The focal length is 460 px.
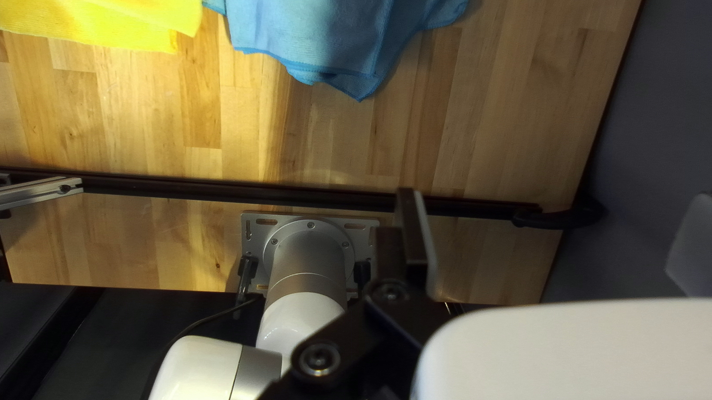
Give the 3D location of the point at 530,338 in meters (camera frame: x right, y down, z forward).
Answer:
(0.027, 0.022, 0.072)

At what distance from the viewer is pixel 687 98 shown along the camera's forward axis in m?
0.460

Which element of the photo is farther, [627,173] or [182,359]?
[627,173]

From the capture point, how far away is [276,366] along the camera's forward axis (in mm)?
369

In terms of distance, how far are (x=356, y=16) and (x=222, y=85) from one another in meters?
0.173

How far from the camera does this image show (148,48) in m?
0.511

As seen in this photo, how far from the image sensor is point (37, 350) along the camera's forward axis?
827mm

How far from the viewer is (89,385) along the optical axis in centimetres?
82.6

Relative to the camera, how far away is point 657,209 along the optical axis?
48.6 centimetres

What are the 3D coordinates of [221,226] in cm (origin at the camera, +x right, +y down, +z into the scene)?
(-17.9, 3.5, 61.1)

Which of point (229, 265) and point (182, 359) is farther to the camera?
point (229, 265)

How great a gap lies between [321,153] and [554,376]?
1.733 feet

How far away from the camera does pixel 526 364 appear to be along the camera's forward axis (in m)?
0.067

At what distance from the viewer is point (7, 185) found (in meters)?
0.537

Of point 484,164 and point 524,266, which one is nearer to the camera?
point 484,164

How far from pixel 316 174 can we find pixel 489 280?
1.000 feet

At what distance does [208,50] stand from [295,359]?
0.502 m
